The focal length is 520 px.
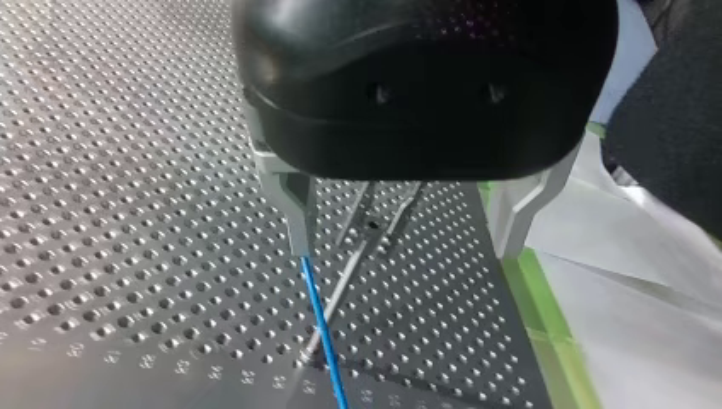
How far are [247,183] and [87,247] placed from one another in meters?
0.15

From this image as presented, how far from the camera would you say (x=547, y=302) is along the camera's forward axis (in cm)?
49.6

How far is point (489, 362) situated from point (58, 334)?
0.984 ft

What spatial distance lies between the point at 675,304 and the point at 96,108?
2.101ft

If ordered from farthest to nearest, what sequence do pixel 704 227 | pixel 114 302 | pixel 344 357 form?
pixel 704 227, pixel 344 357, pixel 114 302

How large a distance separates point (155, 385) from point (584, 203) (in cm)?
61.1

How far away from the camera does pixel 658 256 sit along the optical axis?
0.67m

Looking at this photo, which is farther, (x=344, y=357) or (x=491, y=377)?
(x=491, y=377)

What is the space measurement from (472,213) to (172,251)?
32.1 centimetres

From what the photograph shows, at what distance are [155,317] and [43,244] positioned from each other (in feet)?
0.30

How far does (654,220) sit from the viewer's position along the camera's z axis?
77.0 centimetres

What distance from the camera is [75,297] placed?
325mm

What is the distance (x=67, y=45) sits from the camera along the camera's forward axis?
0.53 metres

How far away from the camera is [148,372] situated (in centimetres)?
30.6

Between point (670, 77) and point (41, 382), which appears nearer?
point (41, 382)

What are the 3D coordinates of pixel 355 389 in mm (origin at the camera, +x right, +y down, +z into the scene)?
(-8, 113, 347)

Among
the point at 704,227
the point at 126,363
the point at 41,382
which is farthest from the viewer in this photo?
the point at 704,227

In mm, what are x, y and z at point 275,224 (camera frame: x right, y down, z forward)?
(-78, 3, 440)

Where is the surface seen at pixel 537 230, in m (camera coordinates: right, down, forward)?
(0.196, 0.012, 0.598)

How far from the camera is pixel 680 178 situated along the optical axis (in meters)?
0.80

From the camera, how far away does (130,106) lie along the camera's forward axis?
492 mm

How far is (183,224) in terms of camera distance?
0.40 metres
